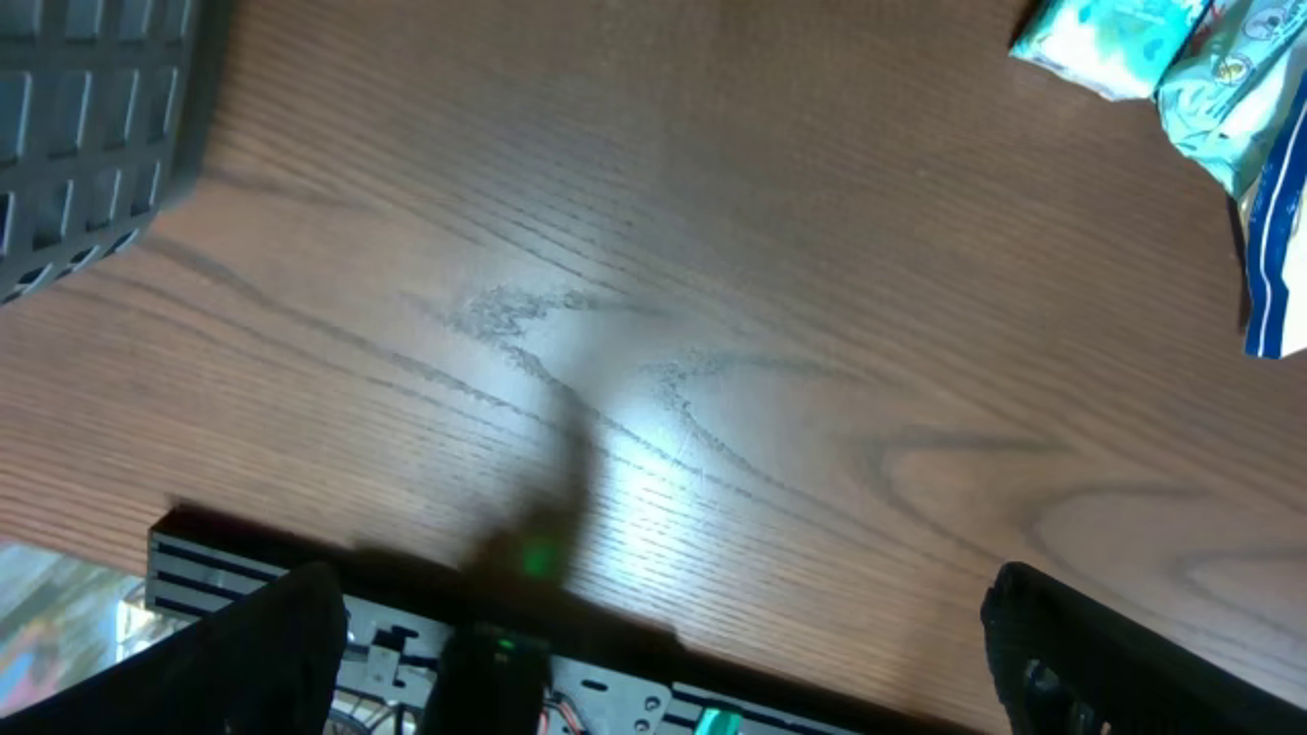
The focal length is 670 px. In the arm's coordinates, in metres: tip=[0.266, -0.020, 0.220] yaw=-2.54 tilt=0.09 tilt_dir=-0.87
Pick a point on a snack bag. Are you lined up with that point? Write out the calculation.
Snack bag: at (1109, 41)
Going straight down, the gripper lands at: (662, 263)
Error right in the image ≈ 0.164 m
Error up in the image ≈ 0.095 m
Image right, in the arm's axes = (cos(yaw), sin(yaw)) = (cos(-2.54), sin(-2.54)) = (-0.824, -0.566)
Image up, in the arm's axes = (-sin(yaw), cos(yaw)) = (0.566, -0.824)
Move = error right × image right + error up × image up = 0.164 × (-0.824, -0.566) + 0.095 × (0.566, -0.824) = (-0.081, -0.171) m
Goal = tip + move = (0.266, -0.020) + (-0.081, -0.171) = (0.185, -0.191) m
Length of the move = √((-0.081)² + (-0.171)²) = 0.189 m
Lined up (within 0.02 m)? 0.189 ≥ 0.02, so no
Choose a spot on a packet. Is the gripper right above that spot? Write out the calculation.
Packet: at (1228, 84)
Going straight down, the gripper lands at: (662, 263)
Error right in the image ≈ 0.207 m
Error up in the image ≈ 0.080 m
Image right, in the arm's axes = (cos(yaw), sin(yaw)) = (cos(-2.54), sin(-2.54)) = (-0.824, -0.566)
Image up, in the arm's axes = (-sin(yaw), cos(yaw)) = (0.566, -0.824)
Move = error right × image right + error up × image up = 0.207 × (-0.824, -0.566) + 0.080 × (0.566, -0.824) = (-0.125, -0.183) m
Goal = tip + move = (0.266, -0.020) + (-0.125, -0.183) = (0.141, -0.203) m
Length of the move = √((-0.125)² + (-0.183)²) = 0.222 m
Lined up (within 0.02 m)? 0.222 ≥ 0.02, so no
